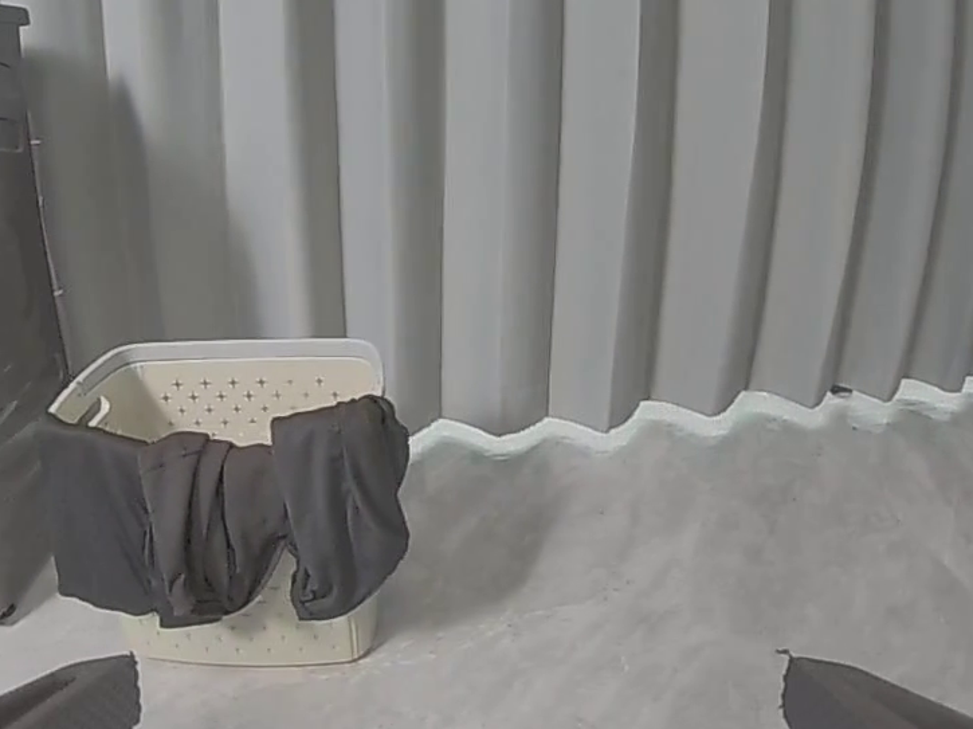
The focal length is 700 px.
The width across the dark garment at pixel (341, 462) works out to 0.12 m.
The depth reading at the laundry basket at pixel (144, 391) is 0.93 m.
